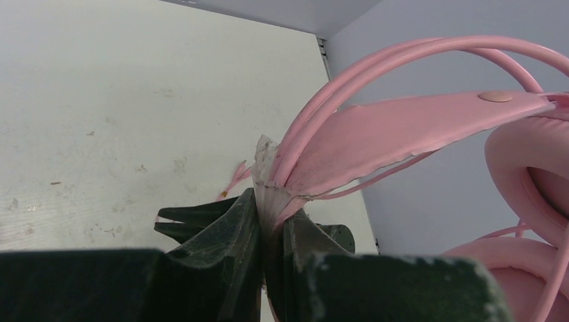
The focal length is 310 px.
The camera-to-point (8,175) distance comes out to 42 centimeters.
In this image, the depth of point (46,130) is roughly 46 centimeters.
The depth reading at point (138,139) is 54 centimeters.
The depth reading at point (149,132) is 56 centimeters.
